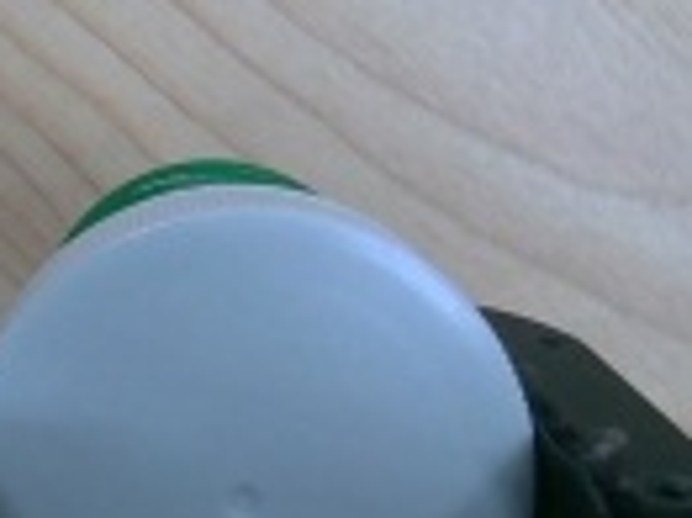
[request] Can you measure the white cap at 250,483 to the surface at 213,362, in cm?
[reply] Roughly 0.9 cm.
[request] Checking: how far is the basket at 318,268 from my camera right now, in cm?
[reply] I can't find the basket in this picture.
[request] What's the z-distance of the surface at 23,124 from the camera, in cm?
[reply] Estimated at 16.6 cm.
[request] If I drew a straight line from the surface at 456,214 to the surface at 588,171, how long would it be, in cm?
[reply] roughly 1.9 cm
